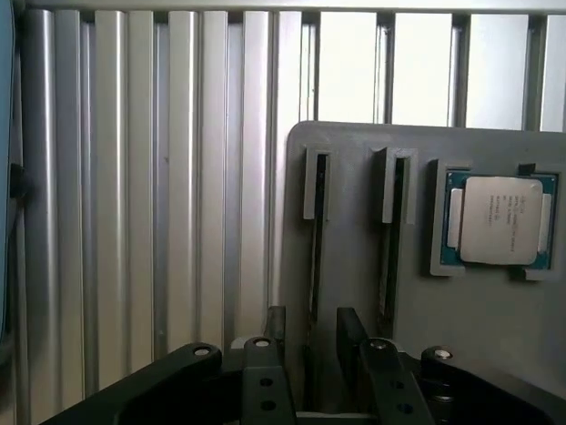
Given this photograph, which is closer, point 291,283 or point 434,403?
point 434,403

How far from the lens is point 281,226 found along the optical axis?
0.193 metres

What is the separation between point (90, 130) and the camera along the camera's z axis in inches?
7.75

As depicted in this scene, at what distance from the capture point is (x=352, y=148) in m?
0.186

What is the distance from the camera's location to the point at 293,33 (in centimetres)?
19.1

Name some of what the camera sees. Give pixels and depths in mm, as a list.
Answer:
- desk (128,177): 196 mm
- ram (316,242): 182 mm
- holder (355,297): 188 mm
- processor chip (500,218): 171 mm

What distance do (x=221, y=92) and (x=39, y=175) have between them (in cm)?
11.1

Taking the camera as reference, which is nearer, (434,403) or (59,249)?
(434,403)

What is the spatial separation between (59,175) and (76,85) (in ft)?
0.166

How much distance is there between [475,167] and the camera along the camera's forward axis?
18.4 centimetres

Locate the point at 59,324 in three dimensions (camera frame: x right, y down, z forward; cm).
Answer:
(-12.7, 6.3, 19.9)

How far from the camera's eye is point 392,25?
19.1 cm

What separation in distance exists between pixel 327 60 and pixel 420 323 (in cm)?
14.8

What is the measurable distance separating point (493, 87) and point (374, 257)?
0.361 ft

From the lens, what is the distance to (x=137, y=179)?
0.643ft

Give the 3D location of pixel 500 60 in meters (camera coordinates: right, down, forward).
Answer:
(0.115, -0.080, 0.189)

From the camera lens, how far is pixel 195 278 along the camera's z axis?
19.7 cm

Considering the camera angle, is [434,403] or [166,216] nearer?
[434,403]
